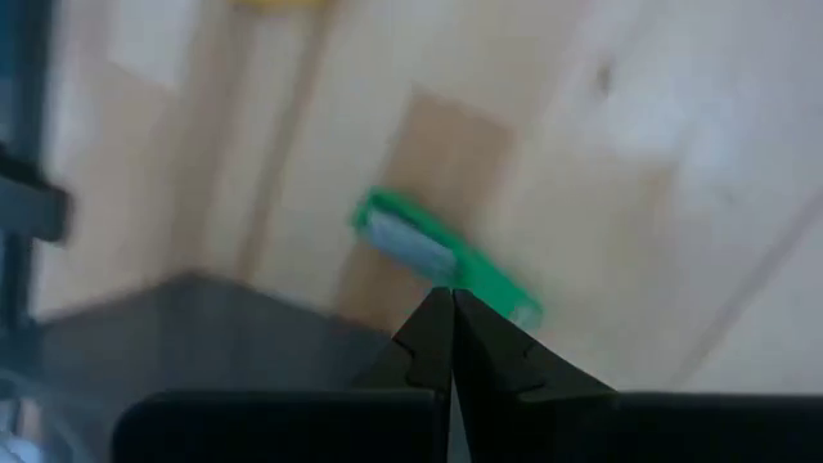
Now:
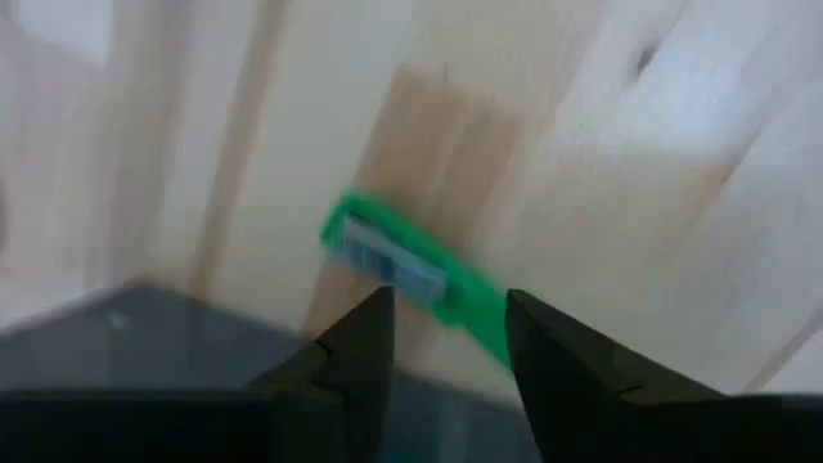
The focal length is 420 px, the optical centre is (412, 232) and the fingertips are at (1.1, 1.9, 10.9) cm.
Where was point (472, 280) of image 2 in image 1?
[475, 257]
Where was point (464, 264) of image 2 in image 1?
[468, 244]
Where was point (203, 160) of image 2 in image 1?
[250, 165]
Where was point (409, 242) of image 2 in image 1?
[424, 228]
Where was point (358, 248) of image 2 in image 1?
[382, 233]
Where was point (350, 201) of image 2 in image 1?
[373, 196]
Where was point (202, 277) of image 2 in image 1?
[246, 264]
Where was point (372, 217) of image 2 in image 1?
[393, 209]
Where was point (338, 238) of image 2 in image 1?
[367, 225]
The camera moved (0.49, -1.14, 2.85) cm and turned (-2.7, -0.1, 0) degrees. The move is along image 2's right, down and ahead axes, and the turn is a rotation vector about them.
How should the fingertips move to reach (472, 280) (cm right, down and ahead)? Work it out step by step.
In image 1: (475, 257)
Lens distortion: small
Without the rotation = (475, 257) rotated by (2.7, 0.1, 0) degrees = (476, 237)
Disparity in y = 237 - 280 = -43 px
Pixels from centre = 237 - 232 = 5 px
Depth = (focal length * move down - pixels from centre * move ahead) / disparity = (420 * (-1.14) - 5 * 2.85) / (-43) = (-478.8 - 14.25) / (-43) = -493.05 / (-43) = 11.5 cm
Right of the camera = (x - centre x) * depth / focal length = (472 - 412) * 11.5 / 420 = 1.6 cm
Down from the camera = (y - centre y) * depth / focal length = (280 - 232) * 11.5 / 420 = 1.3 cm
Offset = (right, down, depth) - fingertips = (1.6, 1.3, 11.5) - (1.1, 1.9, 10.9) = (0.5, -0.6, 0.6) cm
Between the fingers? maybe
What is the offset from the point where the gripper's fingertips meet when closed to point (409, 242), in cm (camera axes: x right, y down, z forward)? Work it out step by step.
In image 1: (424, 228)
Lens distortion: small
Without the rotation = (424, 228) rotated by (2.7, 0.1, 0) degrees = (425, 208)
Disparity in y = 208 - 242 = -34 px
Pixels from centre = 208 - 232 = -24 px
Depth = (focal length * move down - pixels from centre * move ahead) / disparity = (420 * (-1.14) - (-24) * 2.85) / (-34) = (-478.8 - (-68.4)) / (-34) = -410.4 / (-34) = 12.1 cm
Right of the camera = (x - centre x) * depth / focal length = (409 - 412) * 12.1 / 420 = -0.1 cm
Down from the camera = (y - centre y) * depth / focal length = (242 - 232) * 12.1 / 420 = 0.3 cm
Offset = (right, down, depth) - fingertips = (-0.1, 0.3, 12.1) - (1.1, 1.9, 10.9) = (-1.2, -1.6, 1.2) cm
Between the fingers? no
